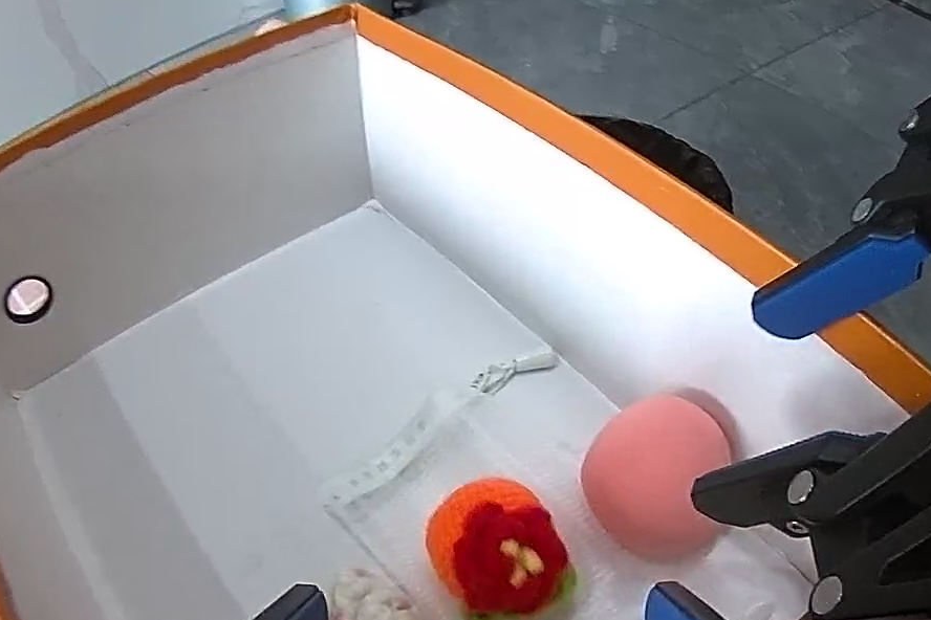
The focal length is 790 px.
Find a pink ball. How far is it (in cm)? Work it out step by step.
Location: (642, 463)
Endpoints: (640, 555), (669, 395)
Span in pixels = √((669 - 640)² + (555 - 395)²) = 163 px
Actual span ≈ 5.3 cm
Depth = focal length · actual span / span in pixels = 790 · 5.3 / 163 = 25.7 cm
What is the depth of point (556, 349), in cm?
31.1
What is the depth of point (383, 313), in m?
0.316
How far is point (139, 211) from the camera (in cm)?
28.8
